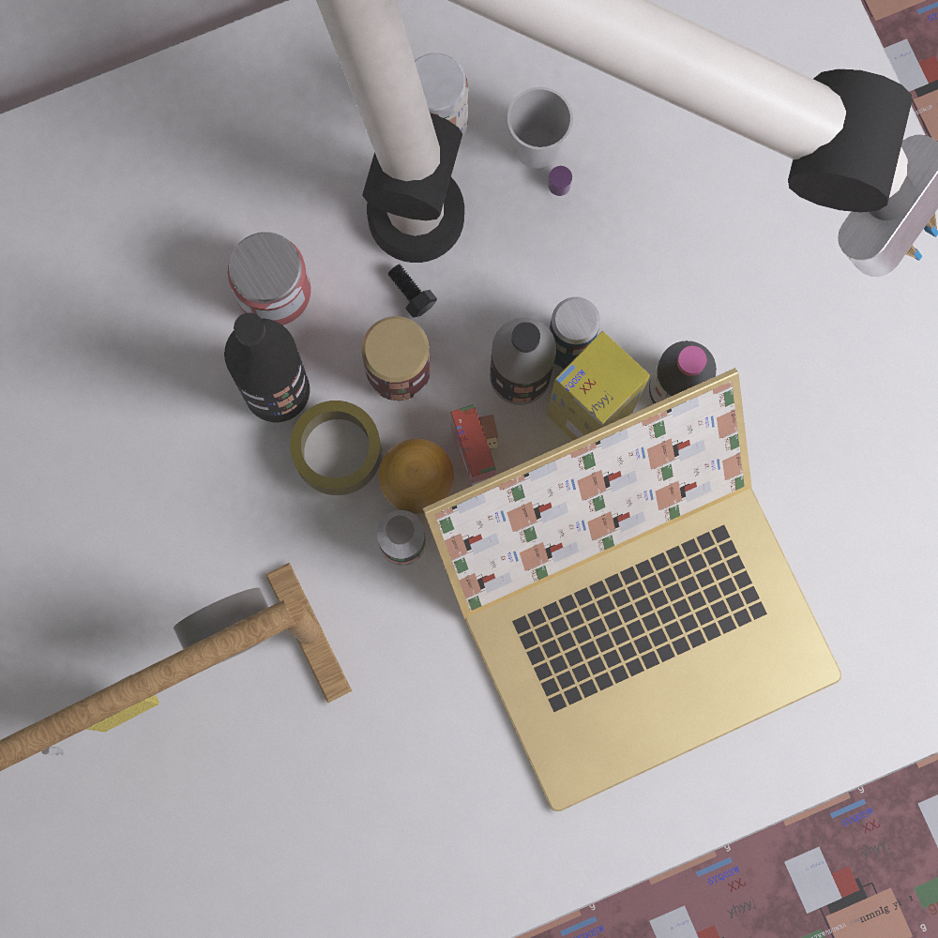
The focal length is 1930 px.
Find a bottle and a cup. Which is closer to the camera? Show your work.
Bottle: at (266, 368), depth ≈ 198.8 cm
Cup: at (538, 125), depth ≈ 224.9 cm
Depths: 198.8 < 224.9
Closer: bottle
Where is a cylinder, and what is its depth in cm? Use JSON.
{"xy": [560, 180], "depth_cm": 221.7}
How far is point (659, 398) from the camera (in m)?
2.158
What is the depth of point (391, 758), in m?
2.137
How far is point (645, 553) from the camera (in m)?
2.165
